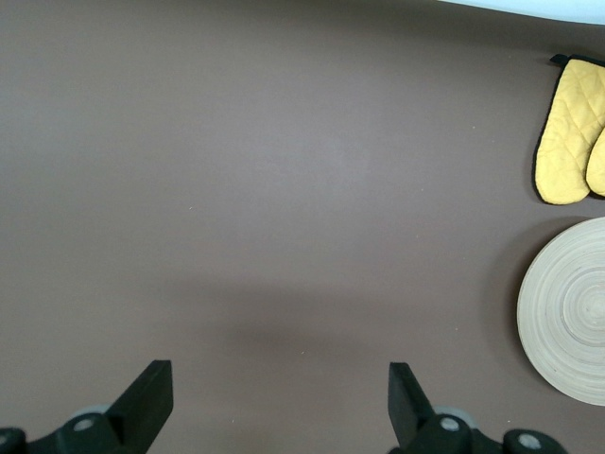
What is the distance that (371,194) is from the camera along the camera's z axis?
587 mm

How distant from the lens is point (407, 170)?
585mm

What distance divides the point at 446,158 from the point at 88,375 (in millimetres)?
688

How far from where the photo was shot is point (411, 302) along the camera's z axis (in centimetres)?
59.6

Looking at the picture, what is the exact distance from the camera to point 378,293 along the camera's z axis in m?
0.595

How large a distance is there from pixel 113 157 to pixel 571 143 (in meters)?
0.722

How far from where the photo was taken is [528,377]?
0.605 metres

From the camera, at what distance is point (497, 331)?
1.972 feet

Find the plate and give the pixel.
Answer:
(568, 312)

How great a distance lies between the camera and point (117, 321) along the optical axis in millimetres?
599

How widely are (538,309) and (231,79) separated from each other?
1.996 ft

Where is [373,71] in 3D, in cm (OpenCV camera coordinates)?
(10.8, -25.2, 57.7)

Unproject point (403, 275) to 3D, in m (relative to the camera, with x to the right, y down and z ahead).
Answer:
(0.158, 0.072, 0.594)

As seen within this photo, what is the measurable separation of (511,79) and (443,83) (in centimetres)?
10.9

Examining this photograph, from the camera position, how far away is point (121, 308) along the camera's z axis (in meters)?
0.597
